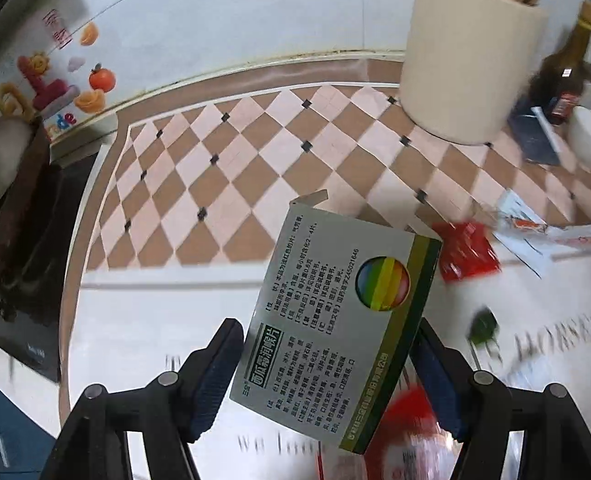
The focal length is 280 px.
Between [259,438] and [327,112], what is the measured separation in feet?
1.24

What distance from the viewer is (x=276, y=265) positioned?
0.350ft

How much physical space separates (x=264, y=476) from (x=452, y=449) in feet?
0.53

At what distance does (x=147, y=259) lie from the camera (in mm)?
291

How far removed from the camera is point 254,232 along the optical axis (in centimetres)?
28.2

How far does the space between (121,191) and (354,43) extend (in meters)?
0.40

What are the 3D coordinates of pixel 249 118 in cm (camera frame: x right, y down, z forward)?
(-6.8, -16.9, 36.5)

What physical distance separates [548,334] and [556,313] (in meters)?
0.03

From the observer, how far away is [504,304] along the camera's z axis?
20.4 cm

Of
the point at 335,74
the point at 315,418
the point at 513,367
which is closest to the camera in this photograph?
the point at 315,418

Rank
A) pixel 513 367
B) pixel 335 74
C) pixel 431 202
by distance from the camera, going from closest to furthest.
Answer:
pixel 513 367
pixel 431 202
pixel 335 74

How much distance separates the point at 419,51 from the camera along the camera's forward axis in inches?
9.13

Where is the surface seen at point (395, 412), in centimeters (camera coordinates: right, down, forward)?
(7.6, 13.7, 18.2)

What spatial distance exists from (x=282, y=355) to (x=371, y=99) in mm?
362

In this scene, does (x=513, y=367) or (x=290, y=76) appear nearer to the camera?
(x=513, y=367)

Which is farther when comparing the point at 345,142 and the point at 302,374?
the point at 345,142

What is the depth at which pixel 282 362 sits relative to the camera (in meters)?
0.10

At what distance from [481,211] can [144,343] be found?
38.1cm

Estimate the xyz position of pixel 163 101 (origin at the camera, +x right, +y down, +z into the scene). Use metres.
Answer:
(-0.234, -0.238, 0.405)

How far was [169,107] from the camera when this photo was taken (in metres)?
0.41

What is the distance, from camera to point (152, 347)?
244 millimetres

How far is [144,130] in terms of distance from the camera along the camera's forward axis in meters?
0.41
